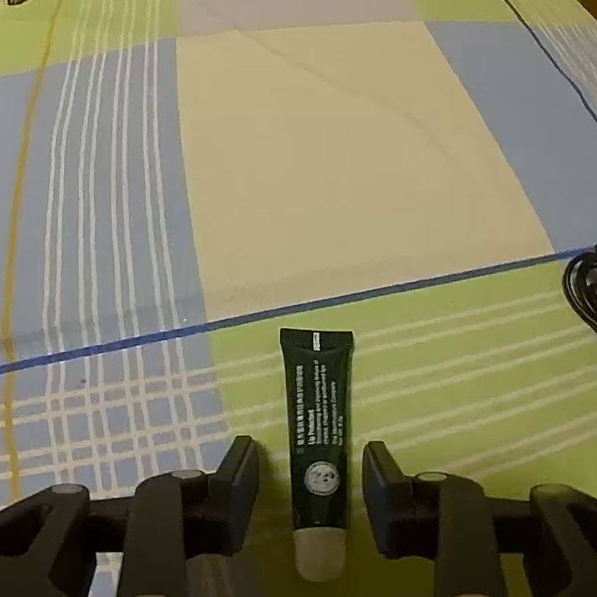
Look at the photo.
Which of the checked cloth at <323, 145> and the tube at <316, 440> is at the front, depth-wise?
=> tube
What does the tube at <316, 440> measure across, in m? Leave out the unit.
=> 0.018
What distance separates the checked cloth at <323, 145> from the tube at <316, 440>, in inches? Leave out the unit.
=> 5.3
